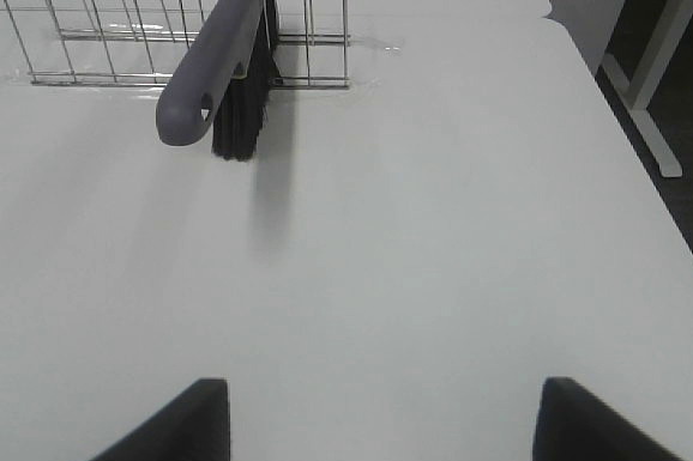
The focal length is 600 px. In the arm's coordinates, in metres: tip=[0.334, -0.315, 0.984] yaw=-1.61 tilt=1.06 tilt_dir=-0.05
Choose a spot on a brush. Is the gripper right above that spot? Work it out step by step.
Brush: at (210, 72)
Spot straight below the gripper: below the image
Offset right in the image ≈ -0.091 m
Offset up in the image ≈ 0.242 m
Image right, in the arm's axes = (cos(yaw), sin(yaw)) = (cos(-1.61), sin(-1.61)) = (-0.039, -0.999)
Image up, in the arm's axes = (-sin(yaw), cos(yaw)) = (0.999, -0.039)
Move = offset right · image right + offset up · image up = -0.091 · (-0.039, -0.999) + 0.242 · (0.999, -0.039) = (0.245, 0.081) m
Goal = tip + move = (0.334, -0.315) + (0.245, 0.081) = (0.579, -0.234) m
Distance to move = √(0.245² + 0.081²) = 0.258 m
Lined up (within 0.02 m)? 0.258 ≥ 0.02, so no
